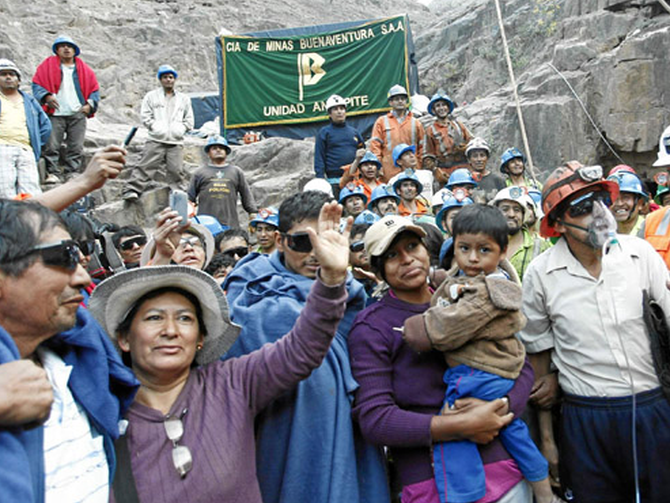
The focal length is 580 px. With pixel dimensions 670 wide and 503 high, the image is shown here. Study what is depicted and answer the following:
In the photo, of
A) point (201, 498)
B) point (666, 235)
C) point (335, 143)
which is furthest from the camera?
point (335, 143)

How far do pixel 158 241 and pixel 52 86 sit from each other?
785cm

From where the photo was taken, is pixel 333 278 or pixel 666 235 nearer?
pixel 333 278

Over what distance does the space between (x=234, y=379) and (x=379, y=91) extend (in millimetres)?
10883

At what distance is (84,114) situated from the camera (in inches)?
367

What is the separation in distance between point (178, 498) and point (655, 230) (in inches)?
113

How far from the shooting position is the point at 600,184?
2806 millimetres

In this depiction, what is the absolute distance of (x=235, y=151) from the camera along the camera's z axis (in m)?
12.1

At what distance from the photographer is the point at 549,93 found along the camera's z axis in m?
10.1

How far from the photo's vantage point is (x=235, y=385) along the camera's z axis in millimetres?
2147

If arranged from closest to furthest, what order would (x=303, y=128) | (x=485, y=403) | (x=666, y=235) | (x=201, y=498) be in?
(x=201, y=498)
(x=485, y=403)
(x=666, y=235)
(x=303, y=128)

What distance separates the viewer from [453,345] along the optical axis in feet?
7.56

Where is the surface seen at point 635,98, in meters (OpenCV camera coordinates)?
(4.67, -2.38, 9.20)

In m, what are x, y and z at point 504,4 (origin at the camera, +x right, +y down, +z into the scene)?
(5.31, -7.73, 18.47)

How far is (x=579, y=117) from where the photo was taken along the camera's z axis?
9.50m

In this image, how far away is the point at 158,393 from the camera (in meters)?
2.08

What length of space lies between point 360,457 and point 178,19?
24745 mm

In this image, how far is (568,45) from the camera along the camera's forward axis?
403 inches

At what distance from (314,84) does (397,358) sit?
1084cm

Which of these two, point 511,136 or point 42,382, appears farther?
point 511,136

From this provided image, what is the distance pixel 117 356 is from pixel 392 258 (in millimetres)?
1247

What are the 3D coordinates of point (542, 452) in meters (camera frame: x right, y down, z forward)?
(1.03, 0.99, 2.87)

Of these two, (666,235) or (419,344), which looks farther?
(666,235)
